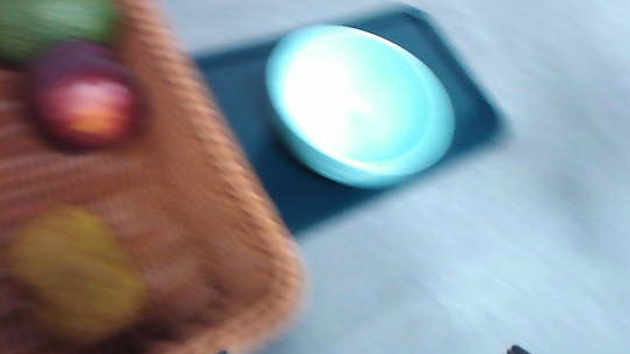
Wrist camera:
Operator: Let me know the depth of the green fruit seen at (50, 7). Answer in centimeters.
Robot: Roughly 30.4 centimeters
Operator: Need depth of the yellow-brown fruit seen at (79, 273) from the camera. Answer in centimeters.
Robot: Roughly 25.3 centimeters
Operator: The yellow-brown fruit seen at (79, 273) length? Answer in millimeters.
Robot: Roughly 69 millimeters
